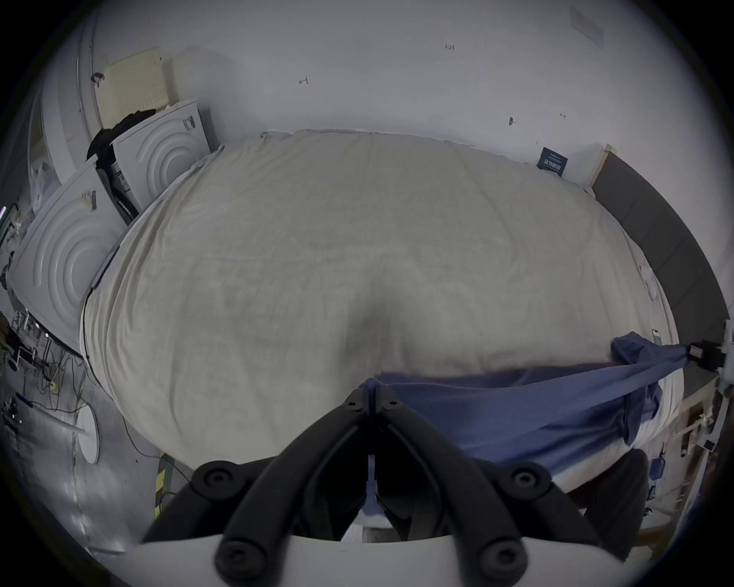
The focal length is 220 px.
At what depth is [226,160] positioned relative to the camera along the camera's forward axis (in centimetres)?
60.9

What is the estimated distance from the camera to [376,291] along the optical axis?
0.954ft

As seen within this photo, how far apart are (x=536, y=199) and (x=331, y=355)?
0.699m

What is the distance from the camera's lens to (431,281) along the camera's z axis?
0.302 metres

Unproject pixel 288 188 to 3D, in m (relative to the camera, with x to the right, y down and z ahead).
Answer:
(-0.181, -0.242, 0.442)

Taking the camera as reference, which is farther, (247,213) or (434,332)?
(247,213)

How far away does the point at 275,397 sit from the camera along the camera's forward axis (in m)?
0.211

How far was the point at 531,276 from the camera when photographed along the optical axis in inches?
12.40

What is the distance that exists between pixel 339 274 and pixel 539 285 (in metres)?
0.341

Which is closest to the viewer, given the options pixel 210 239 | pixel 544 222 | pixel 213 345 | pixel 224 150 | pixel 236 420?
pixel 236 420

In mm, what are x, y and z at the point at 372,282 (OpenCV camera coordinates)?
(7, -16, 298)

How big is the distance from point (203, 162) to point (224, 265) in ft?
2.339

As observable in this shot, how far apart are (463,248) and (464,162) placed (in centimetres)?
45.0

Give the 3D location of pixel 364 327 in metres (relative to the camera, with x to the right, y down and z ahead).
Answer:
(-0.004, 0.040, 0.262)

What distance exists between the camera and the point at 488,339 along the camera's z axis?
254 mm

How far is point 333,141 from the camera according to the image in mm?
657

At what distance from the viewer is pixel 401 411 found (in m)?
0.082

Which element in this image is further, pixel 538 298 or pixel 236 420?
pixel 538 298

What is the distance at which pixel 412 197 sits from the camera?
42.1 centimetres

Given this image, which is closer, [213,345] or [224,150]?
[213,345]

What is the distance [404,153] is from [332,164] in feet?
0.800

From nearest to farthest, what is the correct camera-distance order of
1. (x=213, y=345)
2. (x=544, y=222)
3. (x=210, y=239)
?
(x=213, y=345)
(x=210, y=239)
(x=544, y=222)

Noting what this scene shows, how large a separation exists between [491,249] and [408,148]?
0.501m
